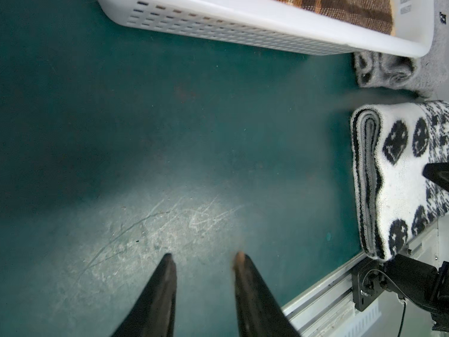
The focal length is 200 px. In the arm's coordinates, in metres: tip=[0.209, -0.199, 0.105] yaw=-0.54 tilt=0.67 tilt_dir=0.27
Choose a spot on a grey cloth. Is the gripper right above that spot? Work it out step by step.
Grey cloth: at (403, 78)
Where the gripper would land: (157, 215)
Error right in the picture ≈ 0.352 m
Error up in the picture ≈ 0.154 m
Picture right, in the arm's axes = (cos(yaw), sin(yaw)) = (cos(-0.54), sin(-0.54)) = (0.858, -0.514)
Picture up, in the arm's axes = (-sin(yaw), cos(yaw)) = (0.514, 0.858)
Move = error right * picture right + error up * picture up = 0.352 * (0.858, -0.514) + 0.154 * (0.514, 0.858) = (0.381, -0.049) m
Goal = tip + move = (0.209, -0.199) + (0.381, -0.049) = (0.590, -0.248) m
Length of the move = sqrt(0.381^2 + (-0.049)^2) = 0.384 m
Lined up (within 0.02 m)? 0.384 >= 0.02, so no
